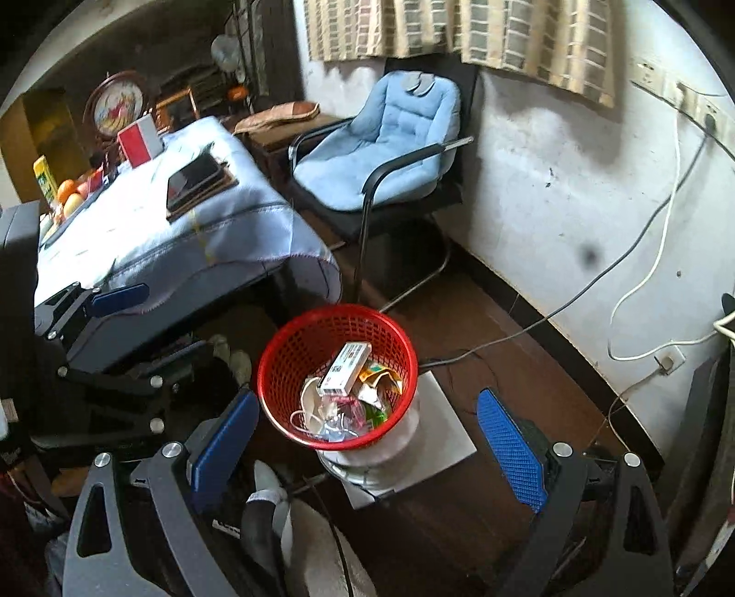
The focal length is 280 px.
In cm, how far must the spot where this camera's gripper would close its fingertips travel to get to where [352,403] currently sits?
24.4

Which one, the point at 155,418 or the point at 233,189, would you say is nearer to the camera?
the point at 155,418

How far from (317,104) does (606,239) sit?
1747mm

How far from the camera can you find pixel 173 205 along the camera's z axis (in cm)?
23.1

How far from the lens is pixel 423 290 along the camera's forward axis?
1141 mm

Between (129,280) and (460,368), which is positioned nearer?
(129,280)

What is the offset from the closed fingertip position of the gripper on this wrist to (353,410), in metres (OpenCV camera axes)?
(-0.023, 0.091, 0.226)

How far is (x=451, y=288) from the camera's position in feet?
3.741

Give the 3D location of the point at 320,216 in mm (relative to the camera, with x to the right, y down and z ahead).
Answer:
(-146, -287, 804)

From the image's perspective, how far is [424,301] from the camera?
1.106 metres

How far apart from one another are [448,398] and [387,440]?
1.581 feet

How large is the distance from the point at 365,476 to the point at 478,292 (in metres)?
0.845

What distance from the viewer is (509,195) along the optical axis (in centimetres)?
77.1

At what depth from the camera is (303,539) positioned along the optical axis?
252mm

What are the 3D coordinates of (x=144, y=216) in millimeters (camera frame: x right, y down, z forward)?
(-302, -128, 272)

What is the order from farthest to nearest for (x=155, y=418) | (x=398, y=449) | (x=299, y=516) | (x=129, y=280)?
1. (x=398, y=449)
2. (x=299, y=516)
3. (x=129, y=280)
4. (x=155, y=418)

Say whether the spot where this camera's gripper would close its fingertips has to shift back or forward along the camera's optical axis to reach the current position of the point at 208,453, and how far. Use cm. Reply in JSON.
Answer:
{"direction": "back", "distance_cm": 6.2}

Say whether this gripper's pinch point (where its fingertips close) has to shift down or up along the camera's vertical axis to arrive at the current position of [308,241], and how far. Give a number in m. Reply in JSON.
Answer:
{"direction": "up", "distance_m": 0.113}

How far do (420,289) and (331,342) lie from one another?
2.479ft

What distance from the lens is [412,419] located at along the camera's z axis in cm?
46.2

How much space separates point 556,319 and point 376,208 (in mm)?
704

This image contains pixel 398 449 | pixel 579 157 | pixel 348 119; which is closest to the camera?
pixel 398 449

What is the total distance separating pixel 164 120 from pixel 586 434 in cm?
252.0

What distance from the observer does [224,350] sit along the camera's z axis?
968mm

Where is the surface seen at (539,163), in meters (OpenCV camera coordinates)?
(0.477, -0.420, 0.608)

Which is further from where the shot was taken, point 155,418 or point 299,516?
point 299,516

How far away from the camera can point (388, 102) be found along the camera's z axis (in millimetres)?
814
